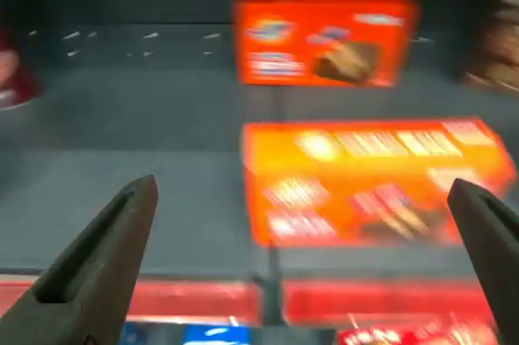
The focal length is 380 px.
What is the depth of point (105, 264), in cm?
8.4
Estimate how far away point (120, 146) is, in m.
0.406
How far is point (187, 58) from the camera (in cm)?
49.0
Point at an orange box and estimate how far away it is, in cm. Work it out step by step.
Location: (318, 38)
Edge pixels: (237, 38), (410, 38)
Span in pixels = 410 - 237 = 173 px
True span: about 20.2 cm
Distance from the camera = focal length * true span / span in pixels = 380 * 20.2 / 173 = 44.4 cm
